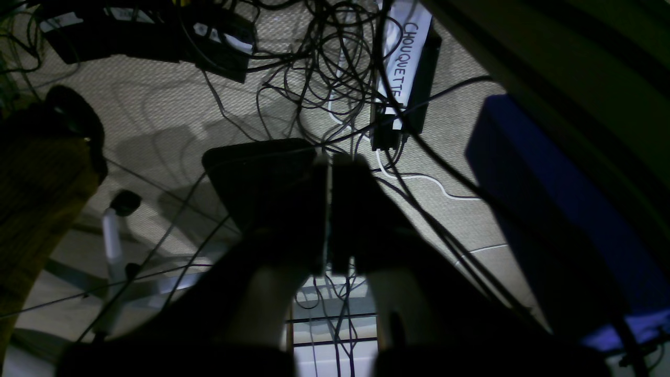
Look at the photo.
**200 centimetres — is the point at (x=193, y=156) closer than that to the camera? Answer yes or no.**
Yes.

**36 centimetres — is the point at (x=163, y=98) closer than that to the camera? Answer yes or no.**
No.

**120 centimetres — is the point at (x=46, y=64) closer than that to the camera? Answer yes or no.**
Yes.

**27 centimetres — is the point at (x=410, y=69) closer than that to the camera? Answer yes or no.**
No.

